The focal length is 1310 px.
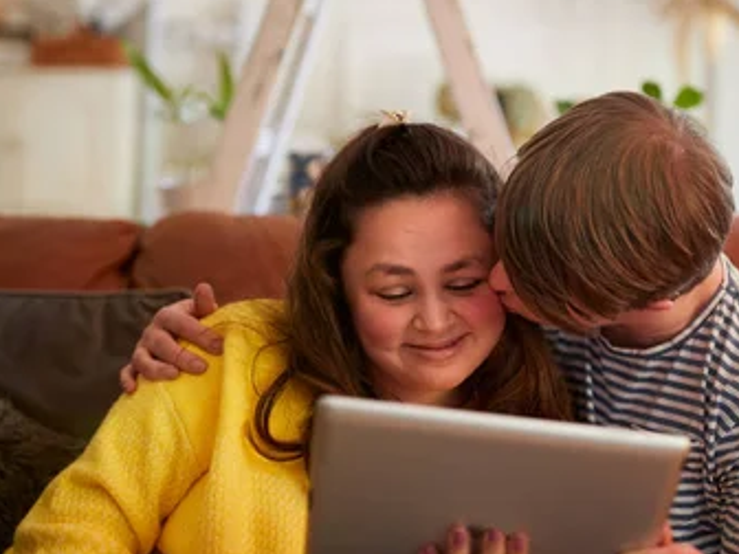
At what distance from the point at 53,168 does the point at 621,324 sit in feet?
14.0

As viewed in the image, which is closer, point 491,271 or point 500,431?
point 500,431

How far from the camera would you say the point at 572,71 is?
5.62 metres

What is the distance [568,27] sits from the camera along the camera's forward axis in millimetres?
5611

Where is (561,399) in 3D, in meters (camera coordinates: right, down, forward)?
(0.20, 0.13, 1.38)

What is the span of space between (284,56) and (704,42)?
10.9 feet

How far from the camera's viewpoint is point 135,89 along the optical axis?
5.35 metres

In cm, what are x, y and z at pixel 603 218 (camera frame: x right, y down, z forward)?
(19, -5, 106)

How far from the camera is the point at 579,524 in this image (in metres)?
0.94

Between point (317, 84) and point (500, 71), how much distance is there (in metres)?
0.80

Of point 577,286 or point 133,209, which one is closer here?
point 577,286

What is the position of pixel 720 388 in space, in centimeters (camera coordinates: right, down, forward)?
(33, 11, 122)

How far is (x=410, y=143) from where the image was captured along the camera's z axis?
1320mm

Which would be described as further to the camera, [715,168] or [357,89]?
[357,89]

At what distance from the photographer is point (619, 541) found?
950 millimetres

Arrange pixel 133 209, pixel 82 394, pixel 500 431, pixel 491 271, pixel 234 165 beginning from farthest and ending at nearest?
pixel 133 209 → pixel 234 165 → pixel 82 394 → pixel 491 271 → pixel 500 431

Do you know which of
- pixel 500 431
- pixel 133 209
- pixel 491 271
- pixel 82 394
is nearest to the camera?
pixel 500 431

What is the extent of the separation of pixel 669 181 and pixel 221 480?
1.69ft

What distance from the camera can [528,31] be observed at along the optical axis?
5619 mm

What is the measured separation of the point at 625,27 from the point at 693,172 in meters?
4.72

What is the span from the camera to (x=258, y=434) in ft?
4.21

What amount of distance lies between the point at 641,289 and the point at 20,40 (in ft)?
15.7

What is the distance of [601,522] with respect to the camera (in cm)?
93
